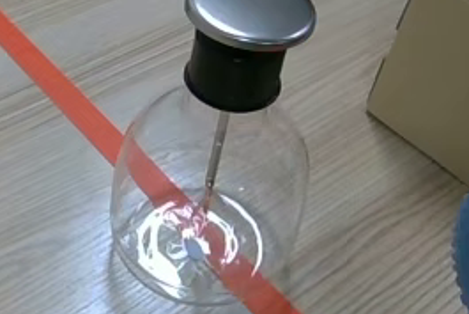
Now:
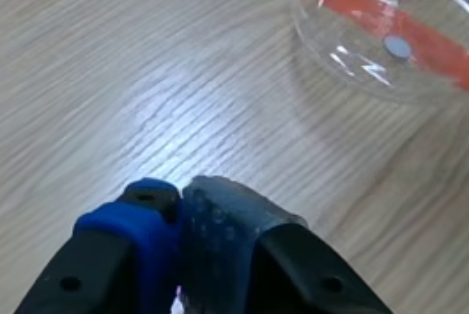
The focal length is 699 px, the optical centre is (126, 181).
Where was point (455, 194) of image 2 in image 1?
out of view
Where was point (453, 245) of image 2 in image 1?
out of view
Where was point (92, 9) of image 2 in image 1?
out of view
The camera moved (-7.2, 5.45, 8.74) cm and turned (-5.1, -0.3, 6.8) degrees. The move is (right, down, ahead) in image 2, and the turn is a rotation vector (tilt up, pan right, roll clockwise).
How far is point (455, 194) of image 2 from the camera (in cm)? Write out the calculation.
Same point in image 1: out of view, so can't triangulate
Estimated depth: about 24.7 cm
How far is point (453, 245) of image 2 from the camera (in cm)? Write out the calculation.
Same point in image 1: out of view, so can't triangulate
Estimated depth: about 23.5 cm
